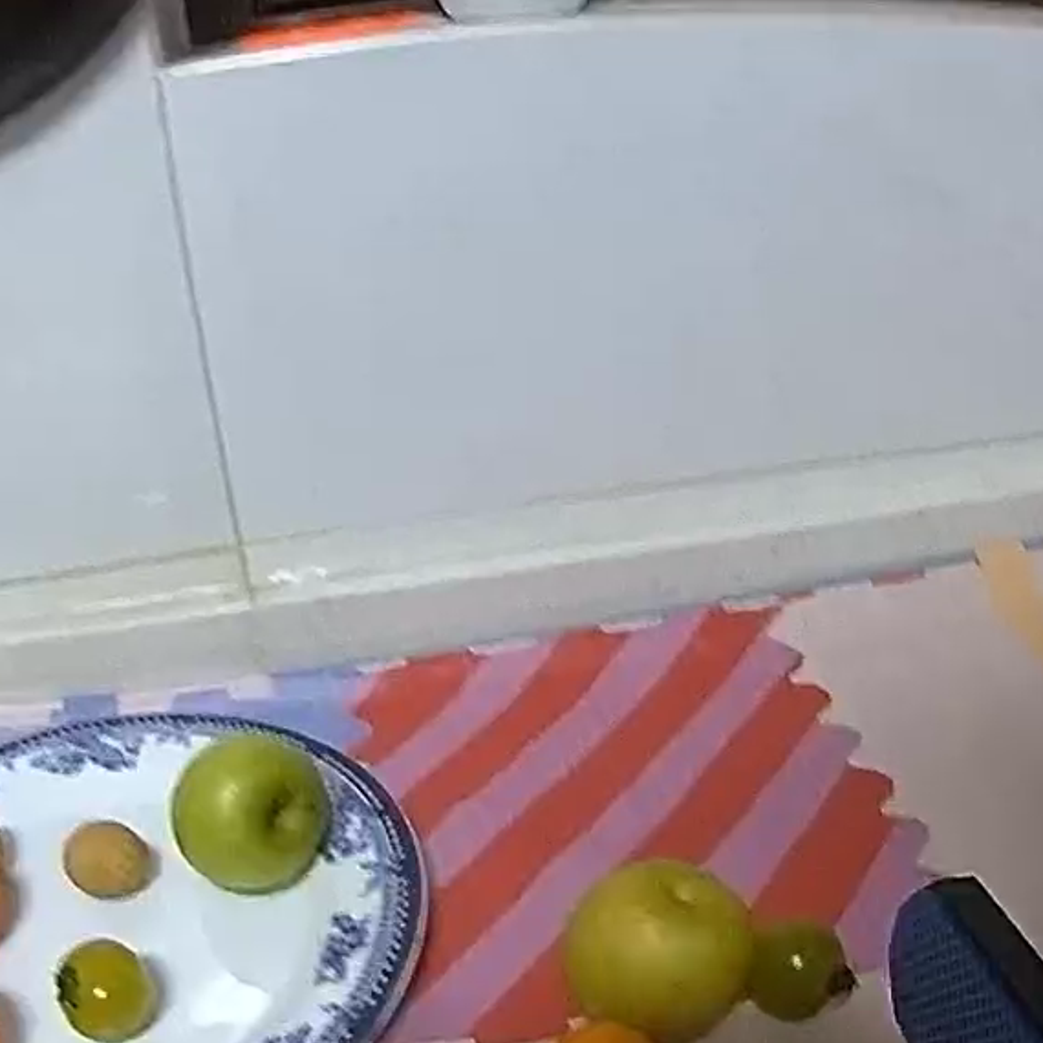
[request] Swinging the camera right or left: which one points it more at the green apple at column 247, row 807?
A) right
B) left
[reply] B)
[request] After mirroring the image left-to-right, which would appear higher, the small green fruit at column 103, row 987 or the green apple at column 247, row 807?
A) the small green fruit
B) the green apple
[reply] B)
